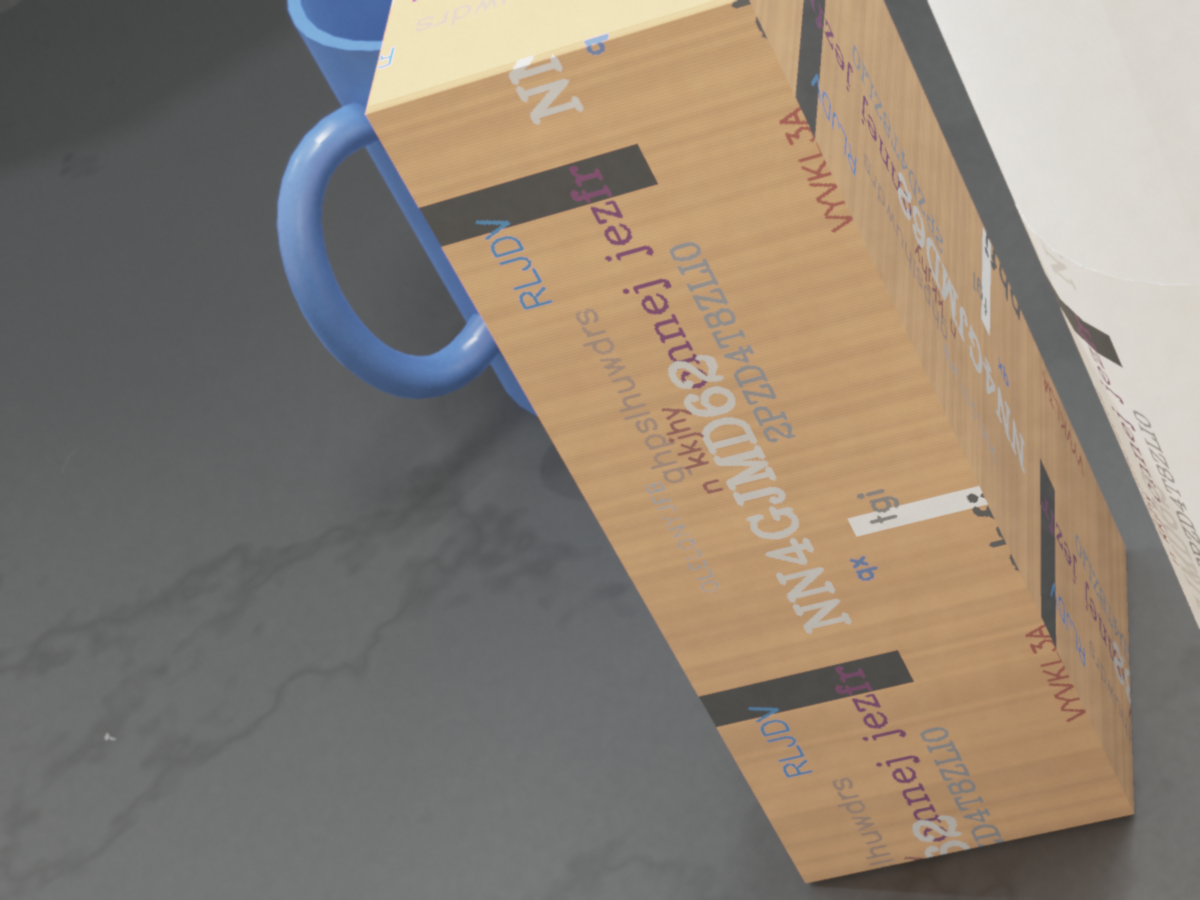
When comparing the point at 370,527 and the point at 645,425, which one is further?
the point at 370,527

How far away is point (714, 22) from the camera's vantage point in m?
0.525

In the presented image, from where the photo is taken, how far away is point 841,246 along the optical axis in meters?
0.552

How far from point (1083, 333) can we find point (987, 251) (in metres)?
0.111

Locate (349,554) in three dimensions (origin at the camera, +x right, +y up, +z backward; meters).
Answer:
(-0.059, -0.025, -0.799)

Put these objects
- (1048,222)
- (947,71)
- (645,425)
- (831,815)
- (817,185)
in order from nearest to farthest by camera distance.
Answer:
(1048,222), (817,185), (645,425), (831,815), (947,71)

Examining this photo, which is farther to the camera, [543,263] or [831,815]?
[831,815]

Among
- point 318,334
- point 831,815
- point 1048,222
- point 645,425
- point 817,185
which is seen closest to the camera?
point 1048,222

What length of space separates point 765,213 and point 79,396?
389mm

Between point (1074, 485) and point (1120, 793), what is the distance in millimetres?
63

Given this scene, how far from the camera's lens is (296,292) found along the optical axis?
0.755 m

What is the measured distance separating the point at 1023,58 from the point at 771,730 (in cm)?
18.8

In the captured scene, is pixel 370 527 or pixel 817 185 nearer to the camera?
pixel 817 185

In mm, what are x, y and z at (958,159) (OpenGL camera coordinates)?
(87, 70, -815)

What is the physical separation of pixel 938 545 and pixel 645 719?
0.135 metres

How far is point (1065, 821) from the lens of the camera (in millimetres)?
640

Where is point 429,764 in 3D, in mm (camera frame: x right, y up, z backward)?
(-37, -68, -732)

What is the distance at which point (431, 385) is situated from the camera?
78.1cm

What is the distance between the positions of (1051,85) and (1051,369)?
0.268 m

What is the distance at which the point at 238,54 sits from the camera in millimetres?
1004

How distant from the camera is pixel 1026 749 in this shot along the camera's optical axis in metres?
0.627

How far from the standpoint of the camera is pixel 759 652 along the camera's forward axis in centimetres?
61.7

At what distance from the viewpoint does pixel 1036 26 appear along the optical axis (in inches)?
18.57
